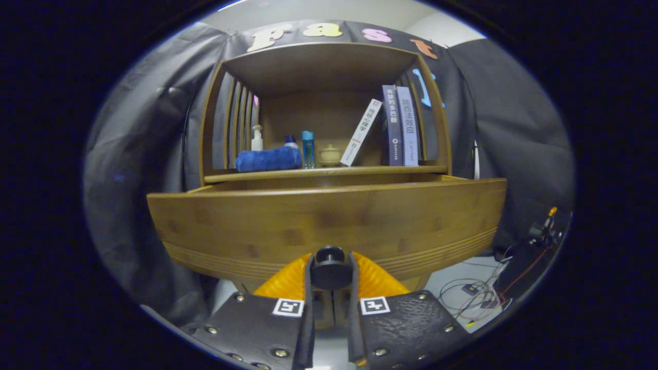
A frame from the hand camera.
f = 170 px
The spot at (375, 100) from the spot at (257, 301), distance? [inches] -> 22.4
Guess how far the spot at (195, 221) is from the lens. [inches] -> 6.0
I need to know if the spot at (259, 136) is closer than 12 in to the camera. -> nope
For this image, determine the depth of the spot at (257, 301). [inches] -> 2.5
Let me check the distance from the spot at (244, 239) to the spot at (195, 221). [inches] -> 2.9
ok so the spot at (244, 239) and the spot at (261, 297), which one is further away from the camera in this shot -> spot at (244, 239)
